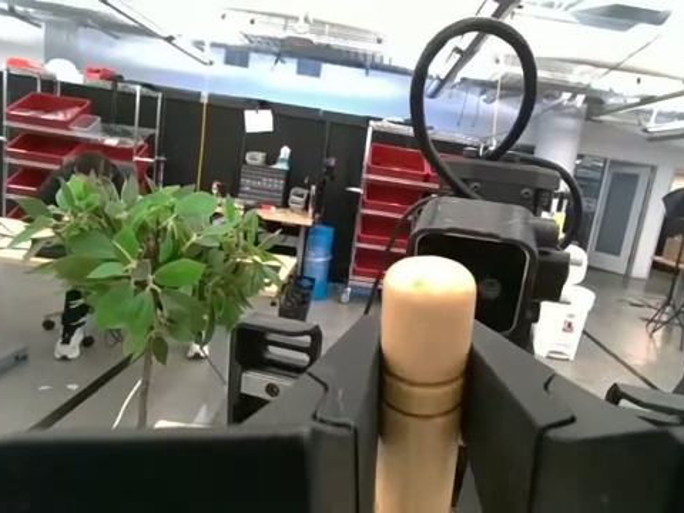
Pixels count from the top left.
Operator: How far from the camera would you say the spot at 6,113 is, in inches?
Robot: 175 in.
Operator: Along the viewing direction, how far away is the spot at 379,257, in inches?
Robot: 185 in.
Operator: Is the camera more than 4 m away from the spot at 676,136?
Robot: Yes.
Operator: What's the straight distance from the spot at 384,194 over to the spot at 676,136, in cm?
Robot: 364 cm.
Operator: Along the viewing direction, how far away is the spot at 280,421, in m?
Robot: 0.06 m.
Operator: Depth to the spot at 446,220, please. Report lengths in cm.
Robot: 18 cm.
